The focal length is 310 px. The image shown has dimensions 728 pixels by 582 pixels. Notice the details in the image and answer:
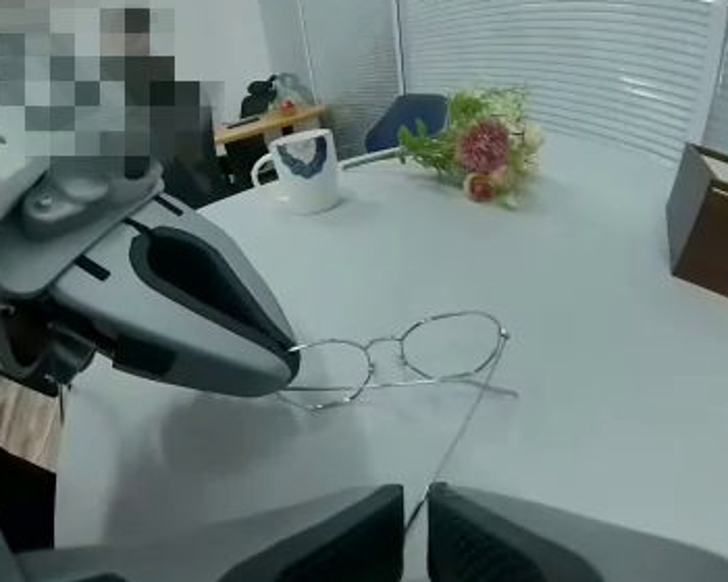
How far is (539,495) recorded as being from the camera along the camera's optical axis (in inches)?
4.36

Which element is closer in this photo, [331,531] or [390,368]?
[331,531]

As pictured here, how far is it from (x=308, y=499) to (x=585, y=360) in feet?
0.593

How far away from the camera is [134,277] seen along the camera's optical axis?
0.110m

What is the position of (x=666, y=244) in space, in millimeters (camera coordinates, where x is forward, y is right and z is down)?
(249, 322, -63)

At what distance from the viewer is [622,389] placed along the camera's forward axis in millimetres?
140

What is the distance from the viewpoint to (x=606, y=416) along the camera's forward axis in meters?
0.131

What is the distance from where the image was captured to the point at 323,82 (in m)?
1.946

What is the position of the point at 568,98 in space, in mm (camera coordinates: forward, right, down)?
(644, 494, -510)

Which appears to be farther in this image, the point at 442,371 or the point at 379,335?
the point at 379,335

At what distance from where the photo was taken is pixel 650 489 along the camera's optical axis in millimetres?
94

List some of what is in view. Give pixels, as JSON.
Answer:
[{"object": "glasses", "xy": [410, 350]}]

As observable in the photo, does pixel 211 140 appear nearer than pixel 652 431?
No

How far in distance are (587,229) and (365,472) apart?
0.326 m

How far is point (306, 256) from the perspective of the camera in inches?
12.84

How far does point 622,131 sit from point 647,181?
0.895 ft

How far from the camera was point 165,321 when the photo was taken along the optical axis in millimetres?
107

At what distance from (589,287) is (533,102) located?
31.40 inches
